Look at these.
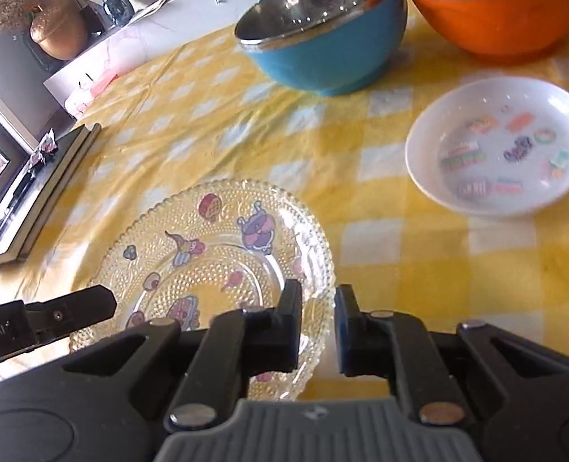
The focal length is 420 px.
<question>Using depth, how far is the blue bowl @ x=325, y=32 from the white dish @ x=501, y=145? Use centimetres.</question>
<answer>11.8</answer>
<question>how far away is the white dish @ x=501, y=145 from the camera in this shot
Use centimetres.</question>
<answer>19.0</answer>
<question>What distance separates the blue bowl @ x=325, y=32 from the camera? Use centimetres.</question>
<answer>22.6</answer>
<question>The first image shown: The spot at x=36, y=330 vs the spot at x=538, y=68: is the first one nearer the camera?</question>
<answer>yes</answer>
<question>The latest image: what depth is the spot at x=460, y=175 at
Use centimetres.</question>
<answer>19.2</answer>
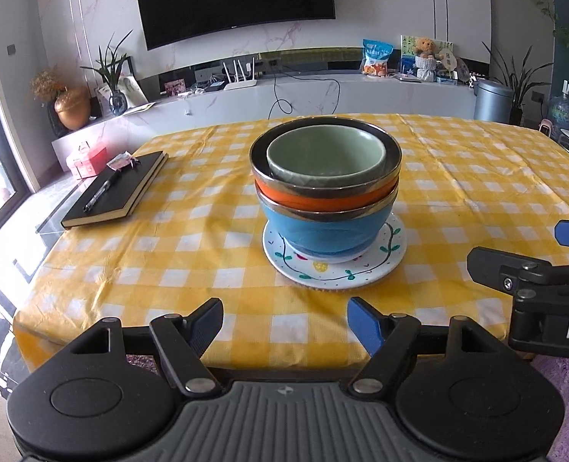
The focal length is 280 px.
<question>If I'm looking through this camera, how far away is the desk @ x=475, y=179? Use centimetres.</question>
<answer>37.3</answer>
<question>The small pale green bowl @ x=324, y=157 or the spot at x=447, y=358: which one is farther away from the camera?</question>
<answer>small pale green bowl @ x=324, y=157</answer>
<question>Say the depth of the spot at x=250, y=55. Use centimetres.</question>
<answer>155.1</answer>
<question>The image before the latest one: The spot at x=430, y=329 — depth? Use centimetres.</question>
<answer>15.8</answer>
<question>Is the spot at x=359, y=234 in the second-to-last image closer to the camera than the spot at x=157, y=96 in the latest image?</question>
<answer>yes</answer>
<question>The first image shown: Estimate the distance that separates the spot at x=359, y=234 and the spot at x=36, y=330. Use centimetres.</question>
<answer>15.1</answer>
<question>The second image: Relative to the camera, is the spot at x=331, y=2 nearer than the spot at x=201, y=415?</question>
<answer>no</answer>
